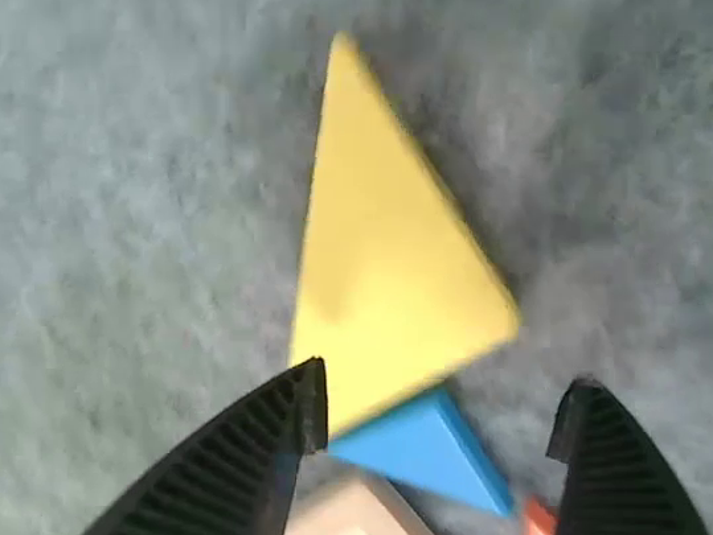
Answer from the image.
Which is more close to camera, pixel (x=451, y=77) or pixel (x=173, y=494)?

Pixel (x=173, y=494)

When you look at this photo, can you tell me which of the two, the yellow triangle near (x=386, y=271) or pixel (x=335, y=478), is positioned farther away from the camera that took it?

Pixel (x=335, y=478)

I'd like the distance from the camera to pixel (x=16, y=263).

17.1 centimetres

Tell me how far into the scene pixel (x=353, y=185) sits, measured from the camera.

12.6 centimetres

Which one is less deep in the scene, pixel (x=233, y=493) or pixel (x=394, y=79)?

Pixel (x=233, y=493)

